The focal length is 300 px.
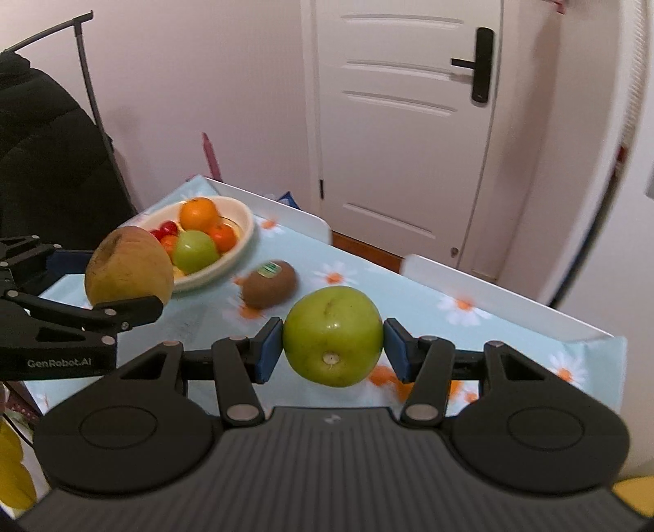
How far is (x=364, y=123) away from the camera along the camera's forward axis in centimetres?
120.8

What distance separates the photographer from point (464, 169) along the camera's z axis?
3.496 feet

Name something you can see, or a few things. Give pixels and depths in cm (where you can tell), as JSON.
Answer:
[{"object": "green apple", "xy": [333, 335], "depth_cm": 11.9}, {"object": "kiwi", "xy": [268, 284], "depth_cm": 31.0}, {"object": "bowl", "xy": [241, 241]}, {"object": "rack", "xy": [83, 57]}]

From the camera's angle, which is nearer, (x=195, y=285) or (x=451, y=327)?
(x=451, y=327)

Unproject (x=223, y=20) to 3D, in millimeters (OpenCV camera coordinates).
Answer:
(-368, -795, 779)

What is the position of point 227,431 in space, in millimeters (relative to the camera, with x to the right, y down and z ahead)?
(-20, 35, 49)

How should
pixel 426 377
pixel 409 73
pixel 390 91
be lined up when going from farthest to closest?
pixel 390 91 > pixel 409 73 > pixel 426 377

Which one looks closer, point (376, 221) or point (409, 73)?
point (409, 73)

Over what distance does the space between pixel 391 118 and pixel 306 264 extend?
3.186 ft

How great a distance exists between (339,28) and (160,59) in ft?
2.357

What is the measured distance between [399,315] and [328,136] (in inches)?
47.63

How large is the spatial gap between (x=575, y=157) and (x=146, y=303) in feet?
1.671

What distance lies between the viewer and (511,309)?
282 millimetres

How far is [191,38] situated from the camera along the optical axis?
28.47 inches

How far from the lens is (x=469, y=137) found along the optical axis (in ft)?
3.229

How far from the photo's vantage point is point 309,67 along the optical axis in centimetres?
117.5

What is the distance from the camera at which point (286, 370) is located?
0.875 feet

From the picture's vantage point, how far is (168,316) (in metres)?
0.313
